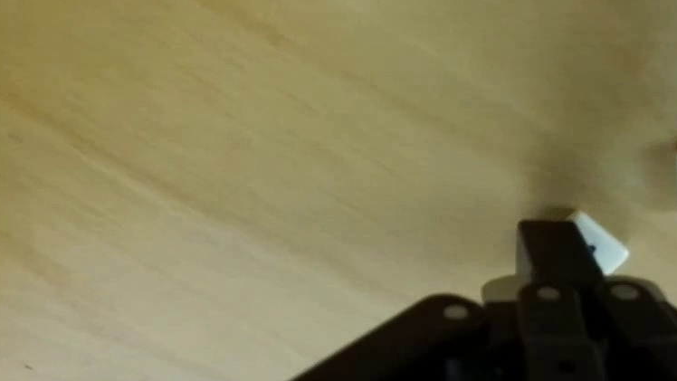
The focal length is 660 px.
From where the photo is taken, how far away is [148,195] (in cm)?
19.2

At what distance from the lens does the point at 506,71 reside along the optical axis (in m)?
0.156

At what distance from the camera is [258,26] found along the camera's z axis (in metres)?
0.165

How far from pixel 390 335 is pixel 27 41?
125 millimetres

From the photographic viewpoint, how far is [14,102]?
188mm

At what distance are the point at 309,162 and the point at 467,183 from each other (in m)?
0.042

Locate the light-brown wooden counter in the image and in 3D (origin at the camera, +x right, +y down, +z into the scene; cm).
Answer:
[256, 125], at (-2.1, -1.7, 17.6)

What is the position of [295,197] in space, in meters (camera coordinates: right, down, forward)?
(-0.011, 0.002, 0.183)

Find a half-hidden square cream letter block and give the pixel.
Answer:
(602, 243)

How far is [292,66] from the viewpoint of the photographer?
0.167 metres

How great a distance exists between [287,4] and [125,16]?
0.041m

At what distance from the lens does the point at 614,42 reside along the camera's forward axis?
0.486ft

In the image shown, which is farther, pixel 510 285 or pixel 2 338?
pixel 2 338

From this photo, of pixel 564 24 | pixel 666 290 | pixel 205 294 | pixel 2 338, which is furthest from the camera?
pixel 2 338

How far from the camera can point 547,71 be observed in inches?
6.07

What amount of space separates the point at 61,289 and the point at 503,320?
0.142 metres

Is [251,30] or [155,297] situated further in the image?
[155,297]

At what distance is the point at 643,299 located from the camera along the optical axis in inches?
4.69

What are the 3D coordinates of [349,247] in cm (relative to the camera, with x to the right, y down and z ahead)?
(0.3, 1.6, 18.6)
